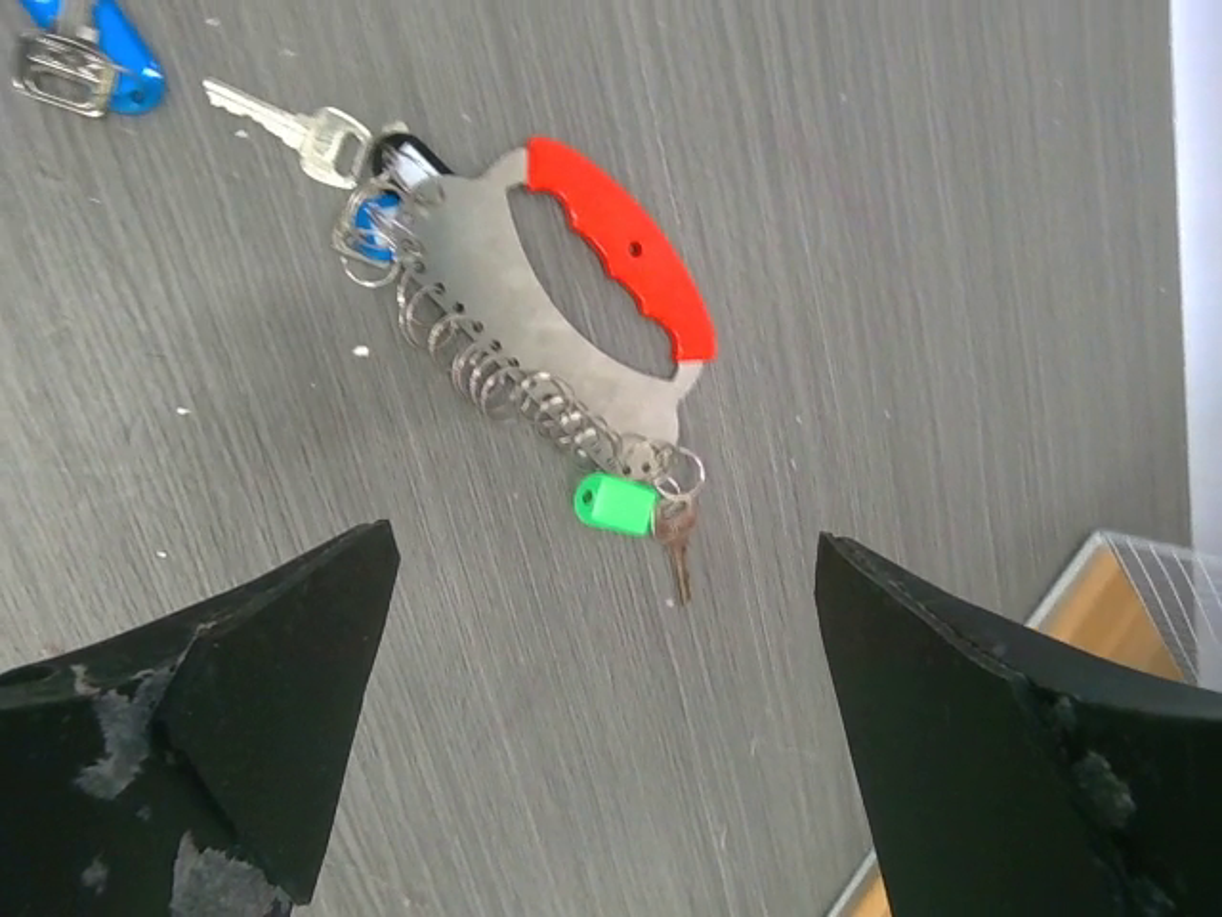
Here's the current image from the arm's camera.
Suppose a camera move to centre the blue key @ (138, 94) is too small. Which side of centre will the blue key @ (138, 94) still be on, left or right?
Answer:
left
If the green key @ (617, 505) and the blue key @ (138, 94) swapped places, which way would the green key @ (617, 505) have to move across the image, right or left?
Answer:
left
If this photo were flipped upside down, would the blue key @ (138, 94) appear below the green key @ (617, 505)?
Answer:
yes
